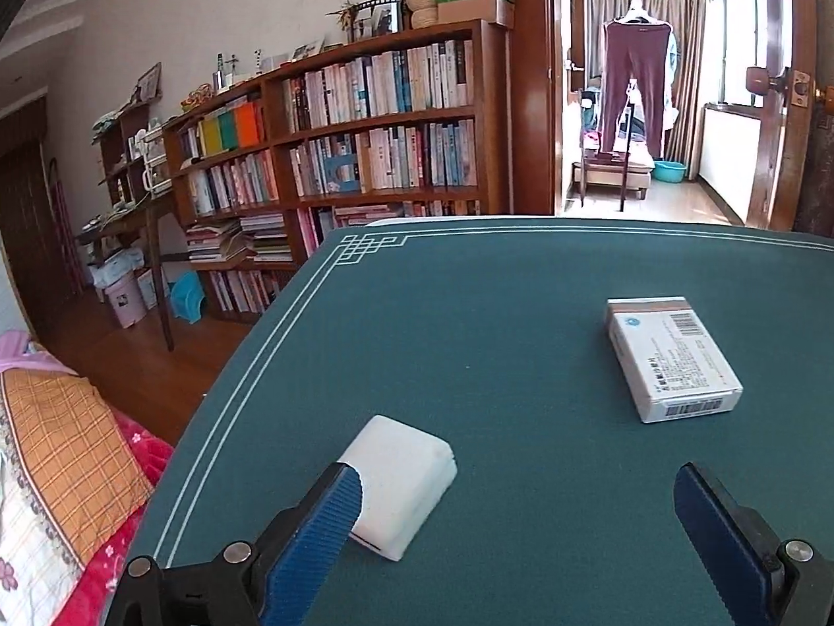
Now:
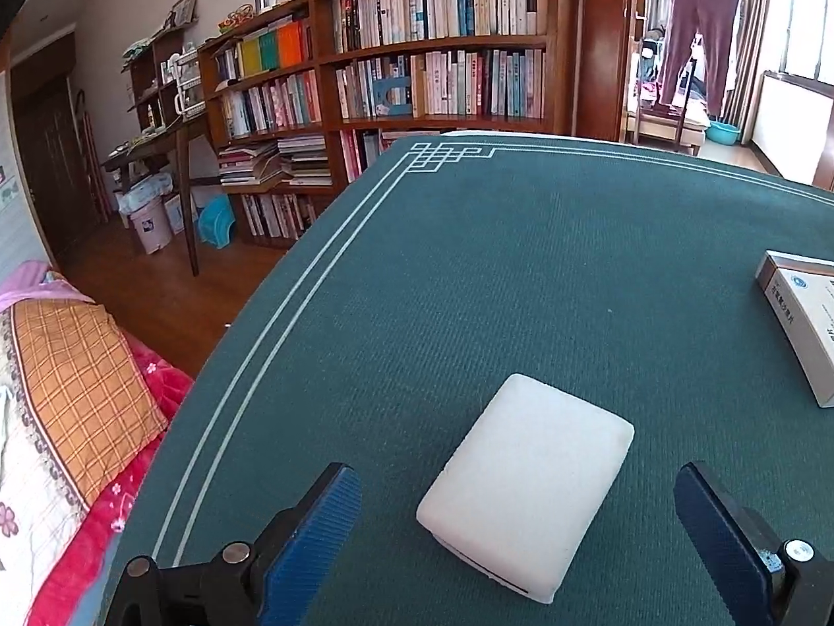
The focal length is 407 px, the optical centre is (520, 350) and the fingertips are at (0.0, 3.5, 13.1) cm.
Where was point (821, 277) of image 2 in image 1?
[660, 313]
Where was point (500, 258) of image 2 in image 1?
[405, 330]
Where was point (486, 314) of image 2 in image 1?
[393, 375]
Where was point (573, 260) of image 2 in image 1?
[460, 326]
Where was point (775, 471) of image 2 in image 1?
[589, 478]
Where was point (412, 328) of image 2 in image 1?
[333, 390]
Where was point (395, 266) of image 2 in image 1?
[327, 341]
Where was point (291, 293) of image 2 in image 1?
[251, 366]
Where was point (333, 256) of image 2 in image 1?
[281, 336]
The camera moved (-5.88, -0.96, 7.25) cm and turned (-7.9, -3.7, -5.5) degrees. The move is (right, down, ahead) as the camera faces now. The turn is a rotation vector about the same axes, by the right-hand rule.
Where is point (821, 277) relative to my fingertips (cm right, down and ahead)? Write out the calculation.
In image 1: (660, 313)
Lens distortion: too large to triangulate
Estimated depth ≈ 19.4 cm
Right of the camera ≈ 18.2 cm
Down from the camera ≈ -4.4 cm
Offset = (right, down, depth) - fingertips = (18.2, -4.4, 19.4) - (0.0, 3.5, 13.1) = (18.2, -7.9, 6.3) cm
Would the fingertips close on that exact spot? no
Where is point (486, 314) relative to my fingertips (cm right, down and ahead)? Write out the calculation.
In image 1: (393, 375)
Lens distortion: too large to triangulate
Estimated depth ≈ 19.7 cm
Right of the camera = (x - centre x) · depth / focal length = (486 - 520) · 19.7 / 407 = -1.6 cm
Down from the camera = (y - centre y) · depth / focal length = (314 - 350) · 19.7 / 407 = -1.7 cm
Offset = (right, down, depth) - fingertips = (-1.6, -1.7, 19.7) - (0.0, 3.5, 13.1) = (-1.6, -5.2, 6.6) cm
Would the fingertips close on that exact spot? no
